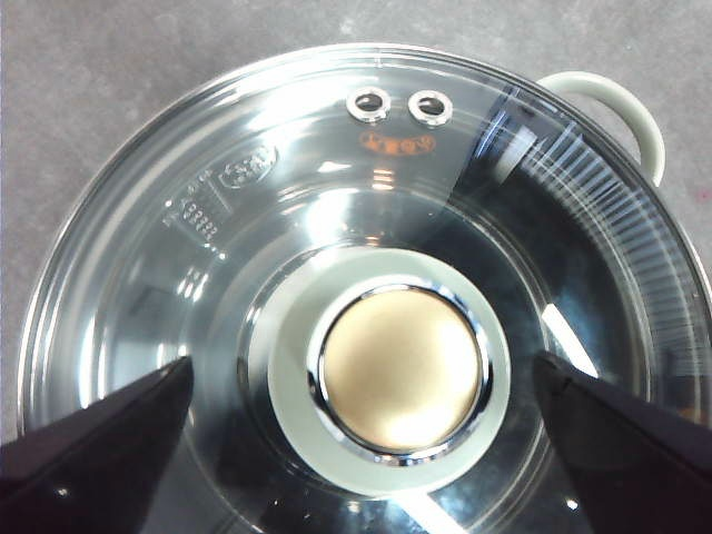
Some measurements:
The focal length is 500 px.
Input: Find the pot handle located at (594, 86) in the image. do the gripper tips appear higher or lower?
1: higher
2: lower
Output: 2
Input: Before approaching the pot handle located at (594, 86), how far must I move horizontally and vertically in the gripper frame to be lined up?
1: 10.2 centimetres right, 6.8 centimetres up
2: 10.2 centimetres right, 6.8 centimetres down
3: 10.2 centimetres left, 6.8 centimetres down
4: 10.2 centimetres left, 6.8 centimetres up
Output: 1
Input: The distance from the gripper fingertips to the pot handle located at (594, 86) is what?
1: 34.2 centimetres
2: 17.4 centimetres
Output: 2
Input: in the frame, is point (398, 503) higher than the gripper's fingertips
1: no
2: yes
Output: 1
